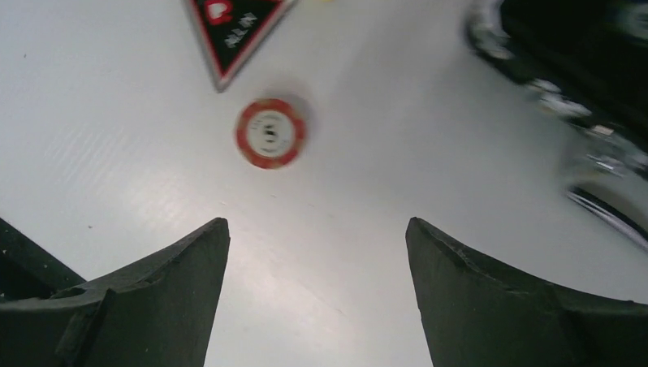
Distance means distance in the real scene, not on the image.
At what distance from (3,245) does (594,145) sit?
35.8 cm

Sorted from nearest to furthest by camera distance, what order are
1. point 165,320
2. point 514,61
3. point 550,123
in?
point 165,320 → point 514,61 → point 550,123

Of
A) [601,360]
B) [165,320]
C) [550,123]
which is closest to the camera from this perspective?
[601,360]

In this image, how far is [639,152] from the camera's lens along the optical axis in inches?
6.82

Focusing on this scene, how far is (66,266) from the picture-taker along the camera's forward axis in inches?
8.80

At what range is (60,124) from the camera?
20.7 cm

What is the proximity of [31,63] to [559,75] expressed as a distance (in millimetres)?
287

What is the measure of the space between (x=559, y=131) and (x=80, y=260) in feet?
1.01

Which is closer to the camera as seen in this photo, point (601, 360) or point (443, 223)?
point (601, 360)

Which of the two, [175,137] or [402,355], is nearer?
[175,137]

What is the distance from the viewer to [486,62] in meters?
0.20

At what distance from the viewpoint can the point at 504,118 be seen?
0.21 meters

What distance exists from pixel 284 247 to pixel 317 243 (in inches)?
0.81

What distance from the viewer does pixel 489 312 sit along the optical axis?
0.08 metres

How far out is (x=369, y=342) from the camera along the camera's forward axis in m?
0.23

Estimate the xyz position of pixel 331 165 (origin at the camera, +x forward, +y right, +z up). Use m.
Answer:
(0.212, 0.005, 0.011)

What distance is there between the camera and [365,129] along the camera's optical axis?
0.21 metres

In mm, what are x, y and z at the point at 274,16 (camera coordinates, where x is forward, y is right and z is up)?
(193, -27, 92)

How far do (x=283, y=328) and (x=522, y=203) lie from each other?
17.1cm

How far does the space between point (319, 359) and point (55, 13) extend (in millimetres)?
264

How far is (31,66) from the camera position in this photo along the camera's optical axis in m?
0.20

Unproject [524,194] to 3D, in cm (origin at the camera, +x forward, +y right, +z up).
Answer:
(21.5, 12.4, -0.7)

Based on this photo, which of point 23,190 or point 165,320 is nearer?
point 165,320
